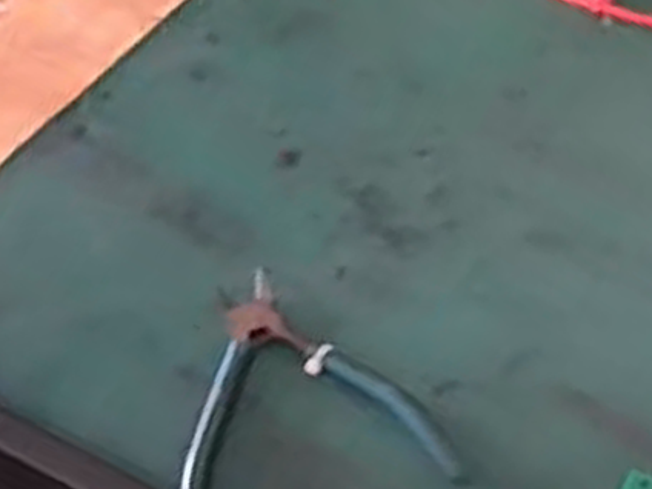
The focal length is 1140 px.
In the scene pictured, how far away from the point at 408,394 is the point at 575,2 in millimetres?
279

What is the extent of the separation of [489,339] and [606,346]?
5.7 centimetres

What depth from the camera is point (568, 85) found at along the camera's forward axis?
0.647 meters

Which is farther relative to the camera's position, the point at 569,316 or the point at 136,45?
the point at 136,45

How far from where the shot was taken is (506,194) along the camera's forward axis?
603 millimetres

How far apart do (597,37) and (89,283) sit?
31.8cm

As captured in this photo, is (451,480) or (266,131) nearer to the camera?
(451,480)

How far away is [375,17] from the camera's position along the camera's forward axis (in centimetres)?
69.2

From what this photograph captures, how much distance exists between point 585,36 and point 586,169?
9.9cm

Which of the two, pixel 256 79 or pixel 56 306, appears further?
pixel 256 79

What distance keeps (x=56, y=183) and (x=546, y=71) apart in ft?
0.916

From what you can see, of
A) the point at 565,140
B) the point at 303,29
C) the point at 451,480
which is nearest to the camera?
the point at 451,480

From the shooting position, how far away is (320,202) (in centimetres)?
60.9

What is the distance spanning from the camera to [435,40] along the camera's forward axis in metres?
0.673

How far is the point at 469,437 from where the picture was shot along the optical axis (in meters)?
0.516

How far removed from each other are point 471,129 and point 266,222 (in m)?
0.124

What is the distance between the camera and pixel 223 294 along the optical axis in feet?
1.888

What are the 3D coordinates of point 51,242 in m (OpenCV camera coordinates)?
(-0.140, 0.000, 0.611)

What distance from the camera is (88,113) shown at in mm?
676

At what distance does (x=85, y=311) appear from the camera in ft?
1.901

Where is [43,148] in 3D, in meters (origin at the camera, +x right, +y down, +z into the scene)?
(-0.154, -0.052, 0.663)

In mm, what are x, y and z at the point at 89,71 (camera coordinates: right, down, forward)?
(-135, -99, 698)

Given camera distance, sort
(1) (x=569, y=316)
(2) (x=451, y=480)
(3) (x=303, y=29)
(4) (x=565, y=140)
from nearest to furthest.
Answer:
(2) (x=451, y=480), (1) (x=569, y=316), (4) (x=565, y=140), (3) (x=303, y=29)
